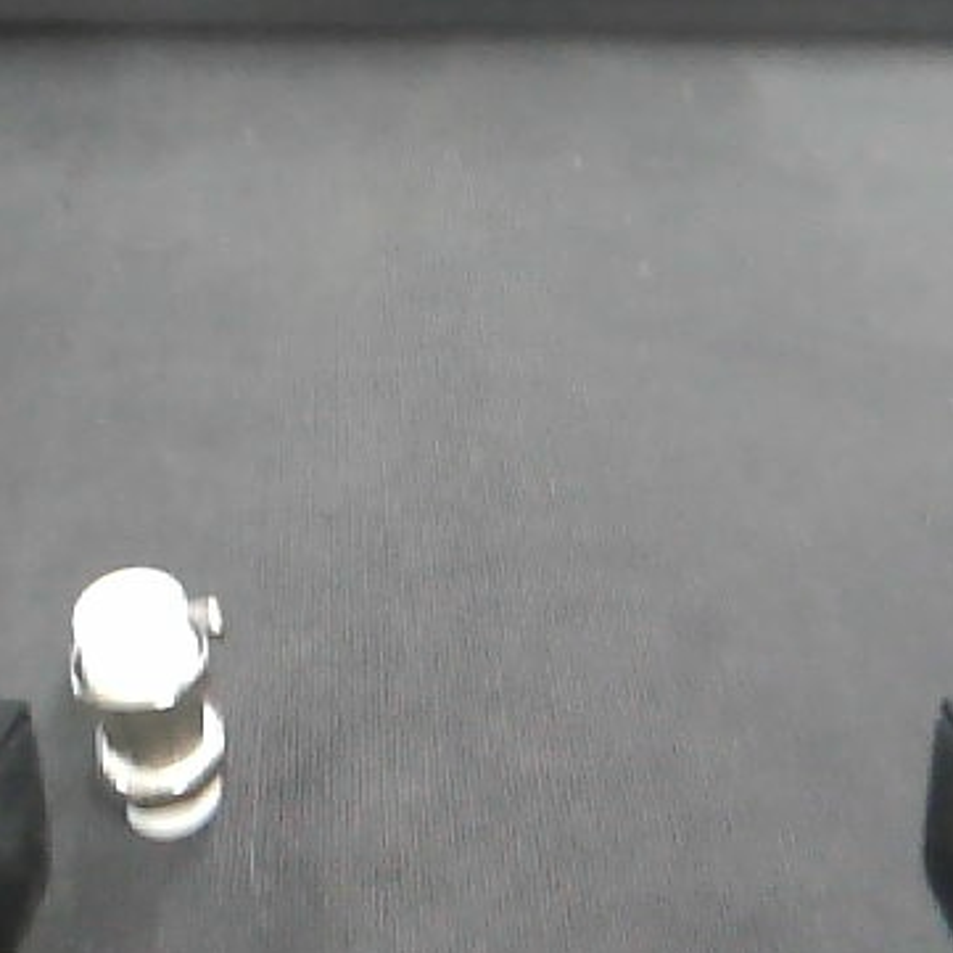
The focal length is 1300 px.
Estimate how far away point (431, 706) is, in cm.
47.6
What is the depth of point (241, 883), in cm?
41.8
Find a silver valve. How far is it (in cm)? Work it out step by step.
Pixel: (143, 634)
Edge pixels: (83, 703), (209, 703)
Apparent span = 209 - 83 = 126 px
Physical span ≈ 3.8 cm
Depth = focal length · physical span / apparent span = 1300 · 3.8 / 126 = 39.2 cm
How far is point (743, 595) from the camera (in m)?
0.53
